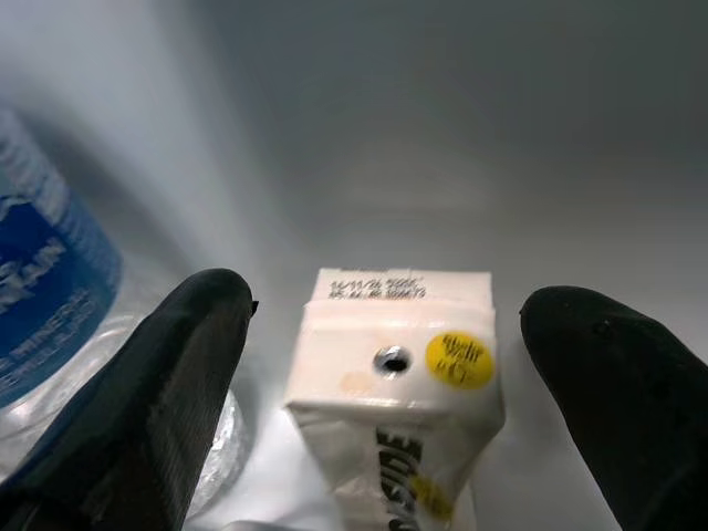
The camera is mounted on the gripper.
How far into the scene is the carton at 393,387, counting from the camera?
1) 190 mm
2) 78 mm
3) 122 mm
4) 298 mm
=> 2)
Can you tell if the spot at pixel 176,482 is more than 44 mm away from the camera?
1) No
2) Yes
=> 2)
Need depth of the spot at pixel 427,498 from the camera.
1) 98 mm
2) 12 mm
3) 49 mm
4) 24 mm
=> 1)
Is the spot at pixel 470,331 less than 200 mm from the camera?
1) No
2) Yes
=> 2)
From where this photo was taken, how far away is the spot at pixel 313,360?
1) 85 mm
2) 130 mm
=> 1)
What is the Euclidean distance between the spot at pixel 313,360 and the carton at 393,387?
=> 16 mm.
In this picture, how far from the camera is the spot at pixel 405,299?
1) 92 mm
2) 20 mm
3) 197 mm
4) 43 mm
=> 1)
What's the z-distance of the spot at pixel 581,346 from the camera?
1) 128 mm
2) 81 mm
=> 2)
